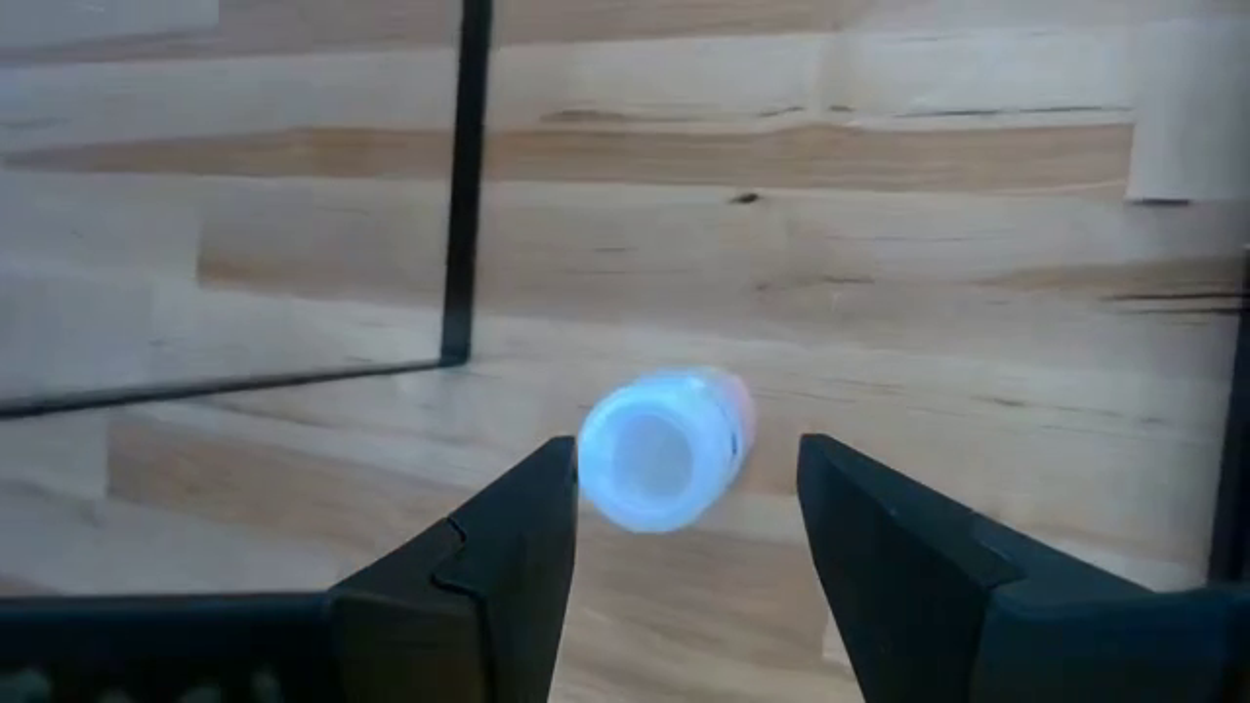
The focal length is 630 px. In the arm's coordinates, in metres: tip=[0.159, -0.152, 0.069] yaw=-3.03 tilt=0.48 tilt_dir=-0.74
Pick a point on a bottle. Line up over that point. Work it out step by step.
Bottle: at (661, 450)
Going straight down, the gripper lands at: (725, 442)
Gap right in the picture: about -0.013 m
Gap up in the picture: about -0.002 m
Picture right, in the arm's axes = (cos(yaw), sin(yaw)) = (cos(-3.03), sin(-3.03)) = (-0.994, -0.111)
Picture up, in the arm's axes = (-sin(yaw), cos(yaw)) = (0.111, -0.994)
Move = gap right * picture right + gap up * picture up = -0.013 * (-0.994, -0.111) + (-0.002) * (0.111, -0.994) = (0.013, 0.003) m
Goal = tip + move = (0.159, -0.152) + (0.013, 0.003) = (0.172, -0.149) m
Distance to move = sqrt(0.013^2 + 0.003^2) = 0.013 m
Lined up before moving (within 0.02 m)? 0.013 < 0.02, so yes
